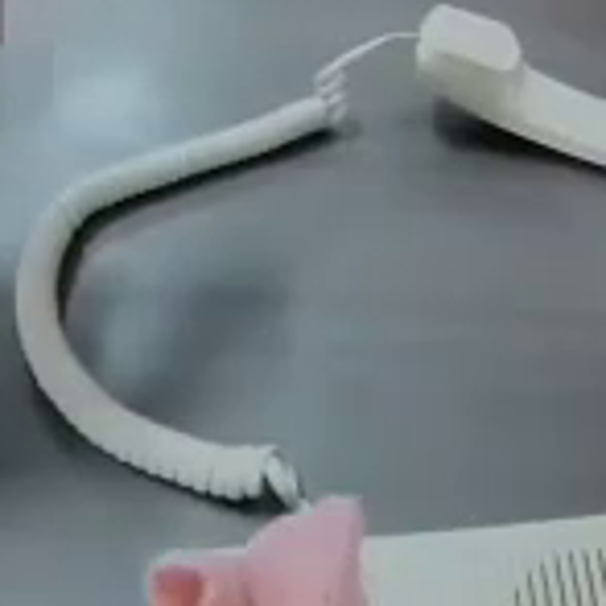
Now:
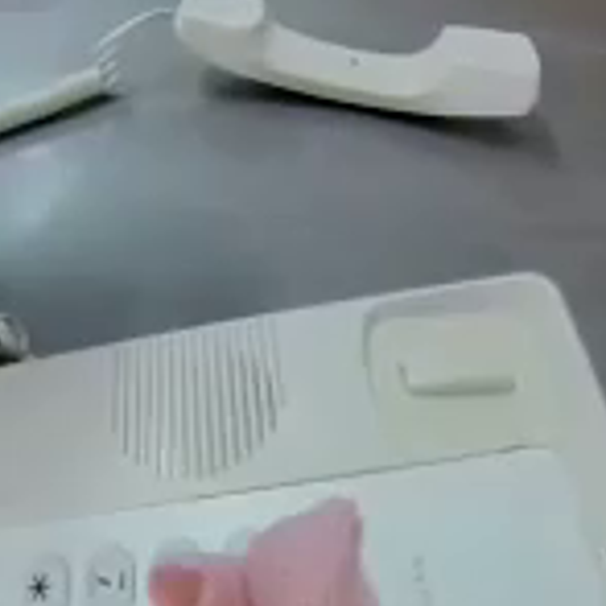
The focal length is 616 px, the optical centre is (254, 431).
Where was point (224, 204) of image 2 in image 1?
[499, 294]
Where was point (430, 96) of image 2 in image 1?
out of view
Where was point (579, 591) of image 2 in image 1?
out of view
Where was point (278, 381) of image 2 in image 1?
out of view
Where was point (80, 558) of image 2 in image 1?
out of view
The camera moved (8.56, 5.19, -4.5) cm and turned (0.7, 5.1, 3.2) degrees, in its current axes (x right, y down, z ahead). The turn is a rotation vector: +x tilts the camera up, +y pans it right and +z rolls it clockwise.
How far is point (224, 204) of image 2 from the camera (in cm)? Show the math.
In image 1: (499, 294)
Lens distortion: too large to triangulate
Estimated depth ~ 28.1 cm
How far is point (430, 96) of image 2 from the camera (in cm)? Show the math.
In image 1: out of view, so can't triangulate
Estimated depth ~ 31.0 cm
